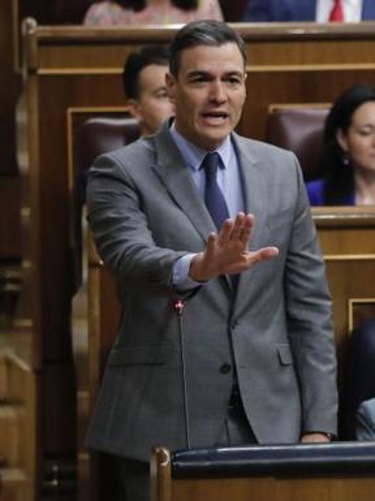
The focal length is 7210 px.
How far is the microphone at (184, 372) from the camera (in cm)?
1685.8
